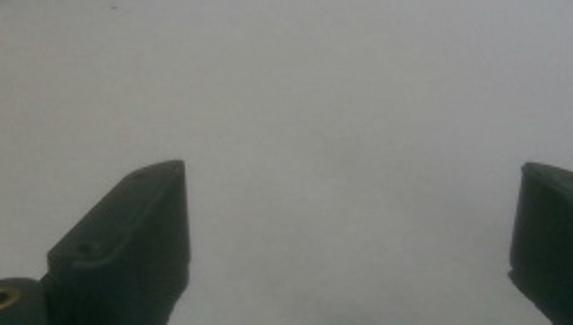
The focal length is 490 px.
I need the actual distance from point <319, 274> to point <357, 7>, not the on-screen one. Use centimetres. 14.3 centimetres
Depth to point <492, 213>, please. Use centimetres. 17.2 centimetres
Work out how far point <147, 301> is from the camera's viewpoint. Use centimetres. 7.9 centimetres
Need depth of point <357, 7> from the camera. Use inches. 9.6 inches
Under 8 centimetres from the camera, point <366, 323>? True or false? false
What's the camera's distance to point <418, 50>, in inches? 8.8 inches
